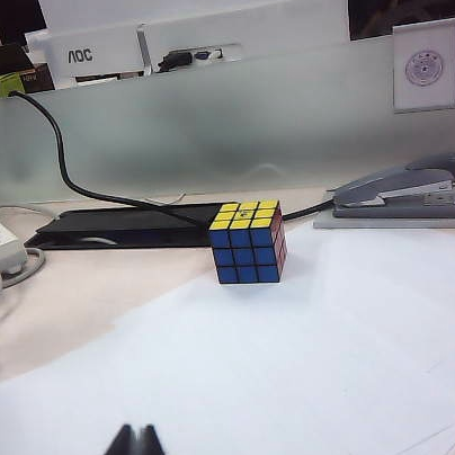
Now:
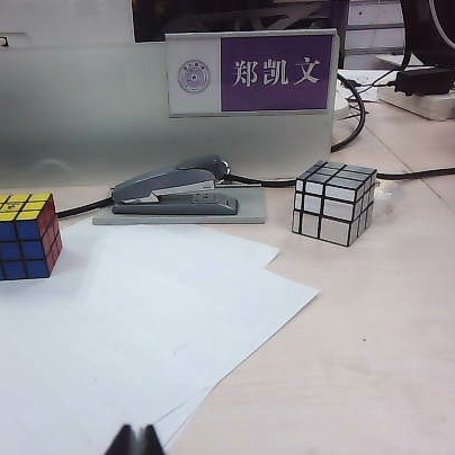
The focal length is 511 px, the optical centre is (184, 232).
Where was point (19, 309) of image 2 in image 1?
[256, 312]
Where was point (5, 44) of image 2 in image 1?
[220, 56]
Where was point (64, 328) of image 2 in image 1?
[304, 335]
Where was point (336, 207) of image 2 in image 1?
out of view
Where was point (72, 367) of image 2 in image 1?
[319, 376]
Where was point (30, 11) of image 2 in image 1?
[244, 21]
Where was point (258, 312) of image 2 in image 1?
out of view
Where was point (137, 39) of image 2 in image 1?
[352, 37]
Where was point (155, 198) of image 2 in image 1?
[382, 201]
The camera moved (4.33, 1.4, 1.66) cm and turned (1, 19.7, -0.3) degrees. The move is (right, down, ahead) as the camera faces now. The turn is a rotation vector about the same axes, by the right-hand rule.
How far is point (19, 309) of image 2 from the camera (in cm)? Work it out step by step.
Same point in image 1: (256, 312)
Lens distortion: small
Corrected for the turn = (256, 312) rotated by (-1, -19.7, 0.3) degrees = (78, 322)
Shift in x = 78 - 19 = 59 px
Pixels from centre = 78 - 184 = -106 px
Depth = (focal length * move right - pixels from centre * move ahead) / shift = (511 * 4.33 - (-106) * 1.66) / 59 = (2212.63 - (-175.96)) / 59 = 2388.59 / 59 = 40.5 cm
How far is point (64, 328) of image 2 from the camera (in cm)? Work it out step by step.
Same point in image 1: (304, 335)
Lens distortion: small
Corrected for the turn = (304, 335) rotated by (-1, -19.7, 0.3) degrees = (125, 342)
Shift in x = 125 - 64 = 61 px
Pixels from centre = 125 - 184 = -59 px
Depth = (focal length * move right - pixels from centre * move ahead) / shift = (511 * 4.33 - (-59) * 1.66) / 61 = (2212.63 - (-97.94)) / 61 = 2310.57 / 61 = 37.9 cm
